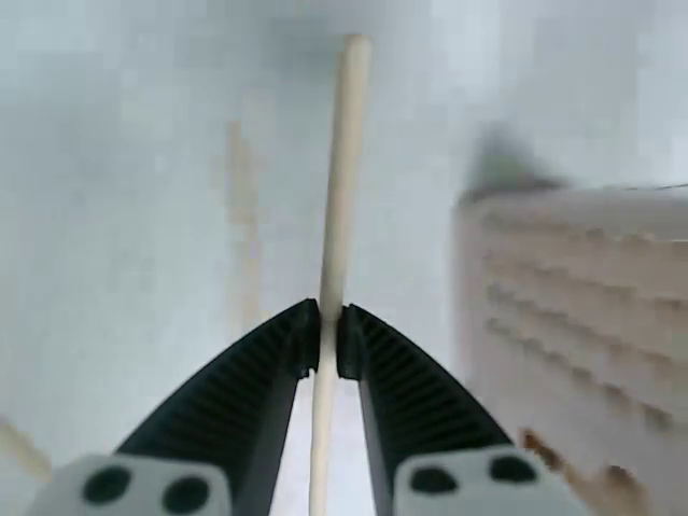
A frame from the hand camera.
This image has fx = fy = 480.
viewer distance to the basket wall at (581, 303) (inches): 6
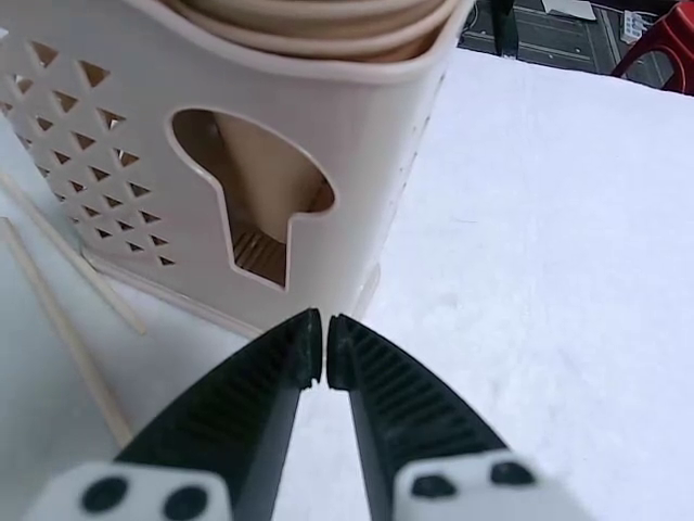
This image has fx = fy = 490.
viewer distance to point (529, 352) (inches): 9
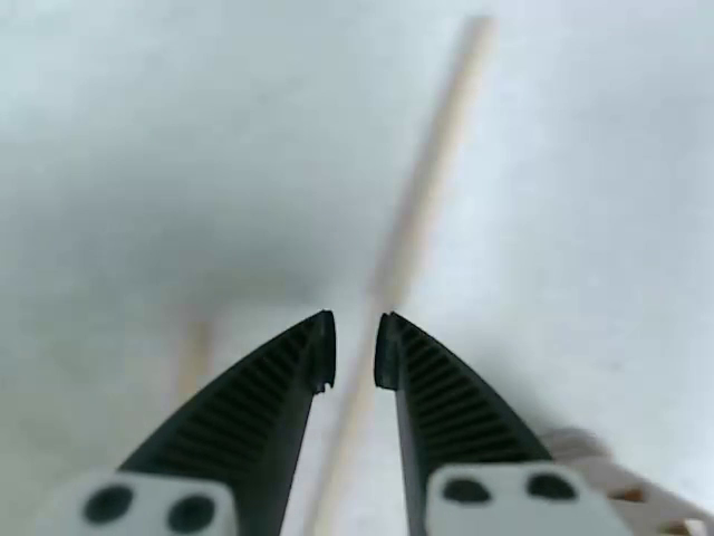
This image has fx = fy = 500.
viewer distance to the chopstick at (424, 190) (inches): 6
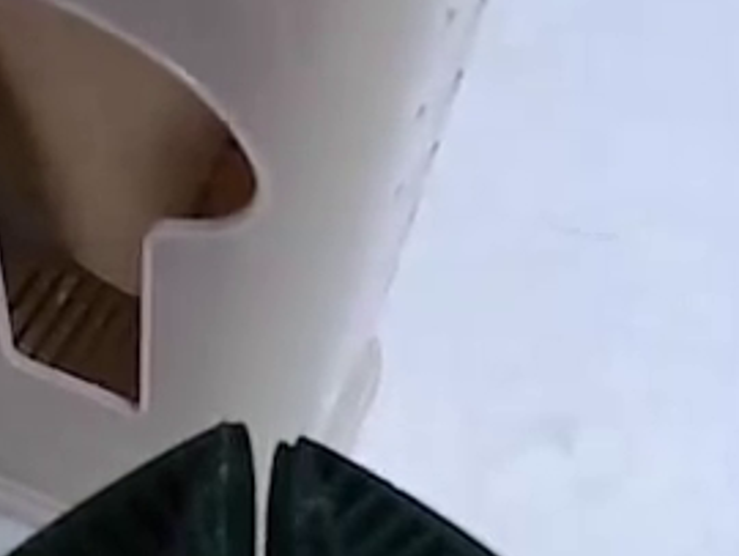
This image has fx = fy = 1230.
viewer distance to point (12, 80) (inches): 6
